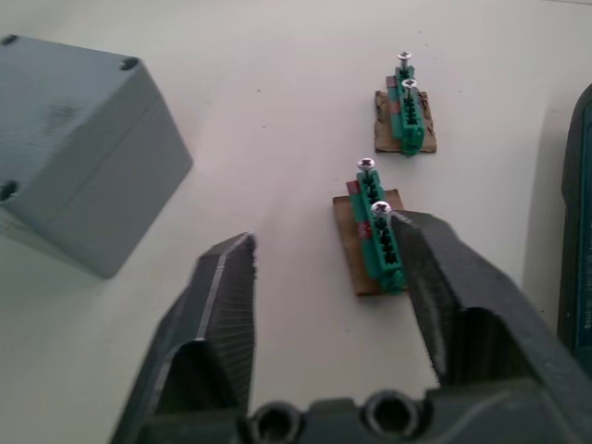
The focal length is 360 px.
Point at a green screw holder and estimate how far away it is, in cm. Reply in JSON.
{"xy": [376, 236], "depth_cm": 12.2}
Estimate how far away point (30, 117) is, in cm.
11.6
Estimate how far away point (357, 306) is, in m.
0.12
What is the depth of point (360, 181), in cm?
13.0
